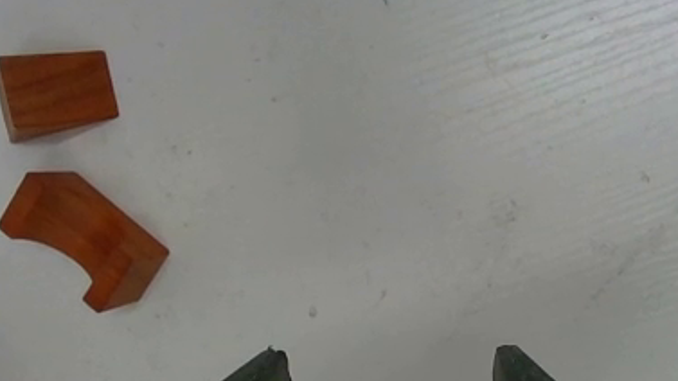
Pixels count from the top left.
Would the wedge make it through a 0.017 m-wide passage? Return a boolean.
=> False
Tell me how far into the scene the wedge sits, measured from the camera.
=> Roughly 0.297 m.
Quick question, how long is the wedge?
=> Looks like 0.045 m.
